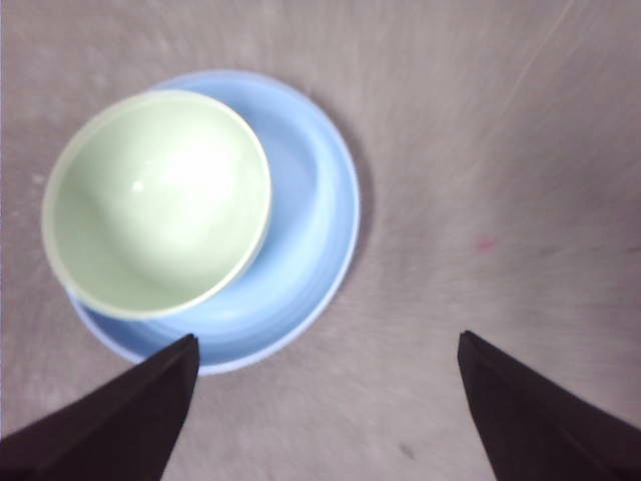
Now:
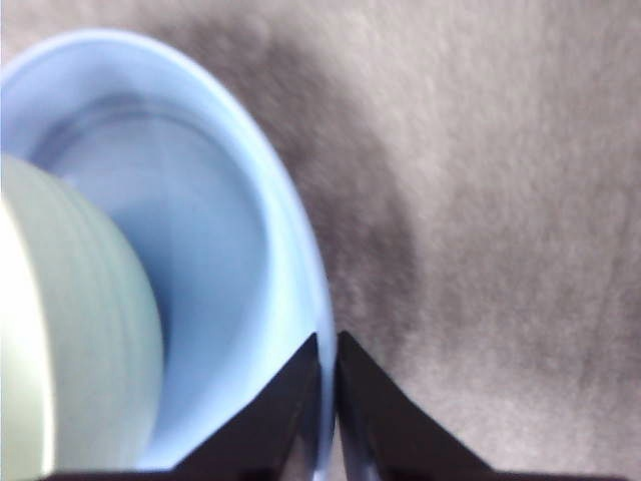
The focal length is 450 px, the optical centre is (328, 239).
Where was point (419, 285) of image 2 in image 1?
[378, 197]
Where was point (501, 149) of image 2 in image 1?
[414, 145]
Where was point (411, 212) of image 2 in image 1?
[376, 168]
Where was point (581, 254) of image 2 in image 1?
[443, 185]
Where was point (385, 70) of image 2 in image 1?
[367, 109]
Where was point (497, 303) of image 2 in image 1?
[411, 204]
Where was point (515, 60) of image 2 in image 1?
[420, 113]
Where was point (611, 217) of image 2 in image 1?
[453, 172]
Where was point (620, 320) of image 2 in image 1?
[456, 209]
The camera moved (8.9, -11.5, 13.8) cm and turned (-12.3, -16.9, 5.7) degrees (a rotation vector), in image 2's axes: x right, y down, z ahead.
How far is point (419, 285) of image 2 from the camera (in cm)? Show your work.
In image 1: (378, 197)
Lens distortion: small
Without the rotation = (378, 197) rotated by (12.3, 16.9, -5.7) degrees = (517, 75)
Disparity in y = 75 - 285 = -210 px
Pixels from centre = 75 - 239 = -164 px
Depth = (focal length * move down - pixels from centre * move ahead) / disparity = (450 * (-11.5) - (-164) * 13.8) / (-210) = (-5175 - (-2263.2)) / (-210) = -2911.8 / (-210) = 13.9 cm
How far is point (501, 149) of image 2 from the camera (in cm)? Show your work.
In image 1: (414, 145)
Lens distortion: small
Without the rotation = (414, 145) rotated by (12.3, 16.9, -5.7) degrees = (561, 2)
Disparity in y = 2 - 149 = -147 px
Pixels from centre = 2 - 239 = -237 px
Depth = (focal length * move down - pixels from centre * move ahead) / disparity = (450 * (-11.5) - (-237) * 13.8) / (-147) = (-5175 - (-3270.6)) / (-147) = -1904.4 / (-147) = 13.0 cm
